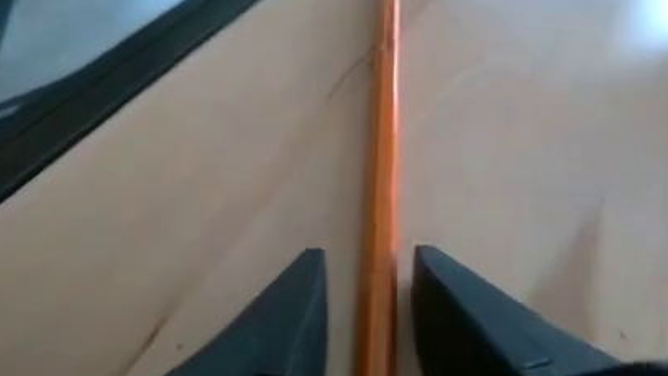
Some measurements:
Question: Sweeping across the picture rightward, which of the black frame rail @ column 76, row 114 or the pencil @ column 378, row 161 gets touched first?
A) the black frame rail B) the pencil
Answer: A) the black frame rail

Question: To find the black frame rail @ column 76, row 114 in the image after spotting the pencil @ column 378, row 161, should I look left or right?
A) right B) left
Answer: B) left

